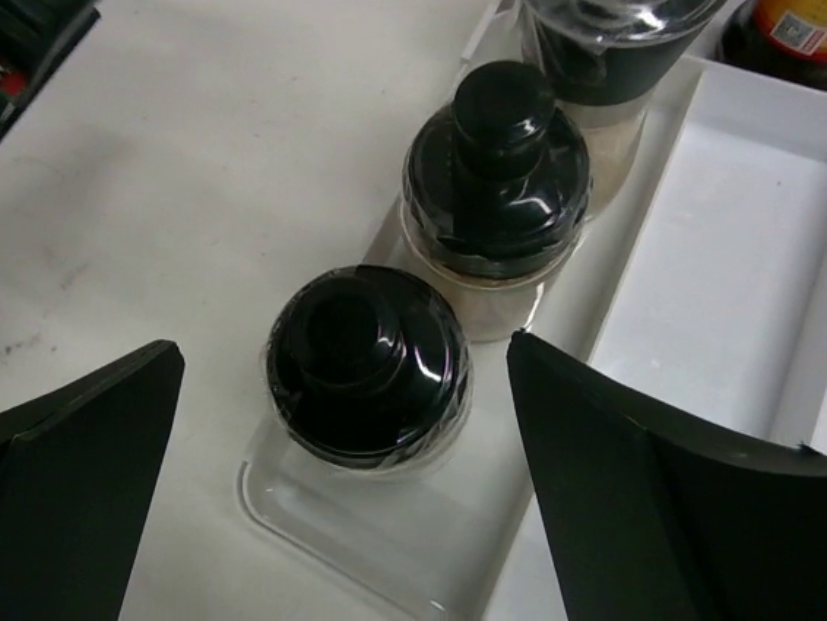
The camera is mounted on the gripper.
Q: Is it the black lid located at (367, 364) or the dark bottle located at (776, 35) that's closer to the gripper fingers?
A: The closer one is the black lid.
